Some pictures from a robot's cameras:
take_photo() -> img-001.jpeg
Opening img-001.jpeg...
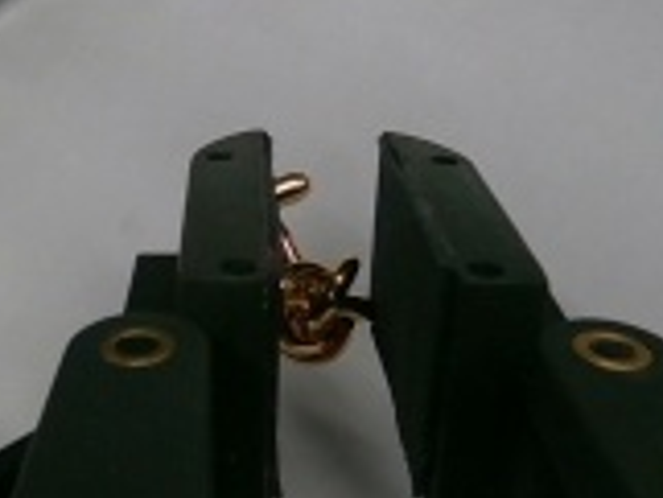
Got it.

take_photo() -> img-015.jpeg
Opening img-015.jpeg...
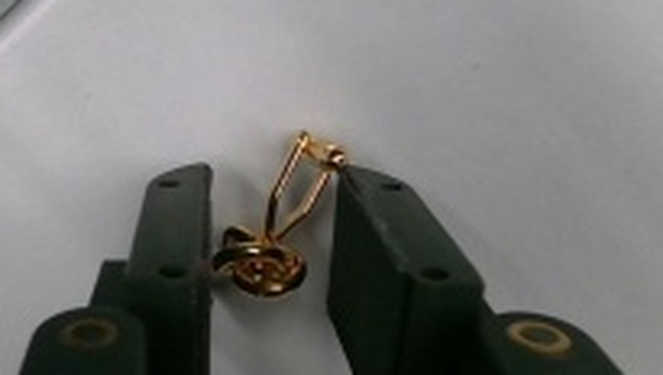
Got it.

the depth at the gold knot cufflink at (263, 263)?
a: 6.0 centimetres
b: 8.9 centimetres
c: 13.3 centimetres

b

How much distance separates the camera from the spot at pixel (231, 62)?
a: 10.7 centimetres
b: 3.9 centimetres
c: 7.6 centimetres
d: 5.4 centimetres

a

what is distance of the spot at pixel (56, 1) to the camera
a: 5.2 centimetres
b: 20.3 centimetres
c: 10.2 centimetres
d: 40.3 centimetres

c

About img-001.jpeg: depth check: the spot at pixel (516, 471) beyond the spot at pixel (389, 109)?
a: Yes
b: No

b

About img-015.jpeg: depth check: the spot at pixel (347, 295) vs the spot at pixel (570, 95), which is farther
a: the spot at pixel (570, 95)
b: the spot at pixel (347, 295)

a

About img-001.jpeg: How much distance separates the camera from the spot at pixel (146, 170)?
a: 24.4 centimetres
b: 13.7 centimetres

b

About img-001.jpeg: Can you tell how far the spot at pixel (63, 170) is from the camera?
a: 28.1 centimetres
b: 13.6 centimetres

b

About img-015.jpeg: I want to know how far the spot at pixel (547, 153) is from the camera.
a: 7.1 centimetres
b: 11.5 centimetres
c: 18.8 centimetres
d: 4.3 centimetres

b

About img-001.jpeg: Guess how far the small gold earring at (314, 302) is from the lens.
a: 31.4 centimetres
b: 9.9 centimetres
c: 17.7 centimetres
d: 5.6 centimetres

b

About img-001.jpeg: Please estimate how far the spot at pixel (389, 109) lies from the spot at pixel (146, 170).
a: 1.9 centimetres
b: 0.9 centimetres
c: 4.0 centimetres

c

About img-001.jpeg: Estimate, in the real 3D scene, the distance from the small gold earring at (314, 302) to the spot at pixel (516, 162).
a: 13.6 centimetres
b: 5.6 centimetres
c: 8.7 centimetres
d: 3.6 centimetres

b

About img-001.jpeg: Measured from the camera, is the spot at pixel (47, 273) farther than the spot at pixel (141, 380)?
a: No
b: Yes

b

